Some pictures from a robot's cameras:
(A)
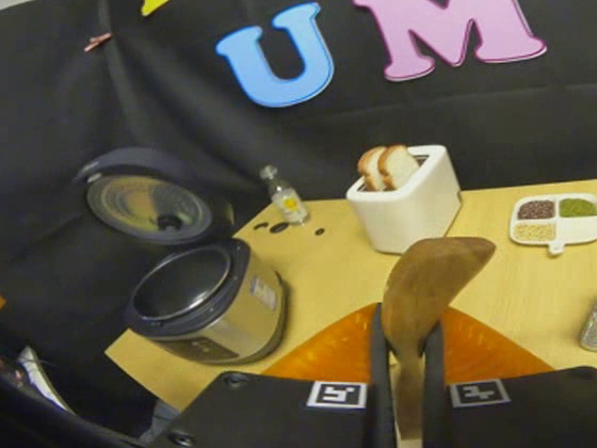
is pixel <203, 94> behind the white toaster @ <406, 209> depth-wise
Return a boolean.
true
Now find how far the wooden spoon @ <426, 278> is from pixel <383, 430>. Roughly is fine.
68 millimeters
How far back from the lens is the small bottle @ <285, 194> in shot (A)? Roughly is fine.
828 millimeters
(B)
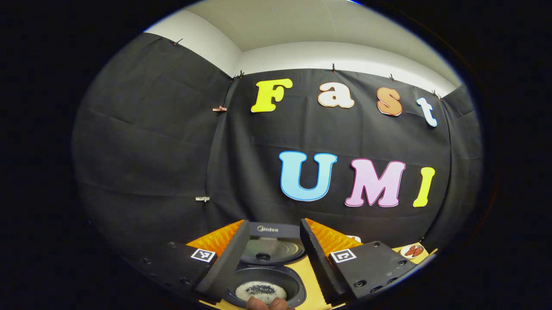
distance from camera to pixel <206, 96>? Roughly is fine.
852 millimeters
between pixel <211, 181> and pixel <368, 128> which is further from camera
pixel <211, 181>
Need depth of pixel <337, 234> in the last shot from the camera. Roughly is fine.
98 millimeters
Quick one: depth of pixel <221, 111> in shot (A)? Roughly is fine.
916 millimeters
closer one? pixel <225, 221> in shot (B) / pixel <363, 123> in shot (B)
pixel <363, 123> in shot (B)
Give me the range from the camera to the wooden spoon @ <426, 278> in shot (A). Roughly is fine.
112 millimeters
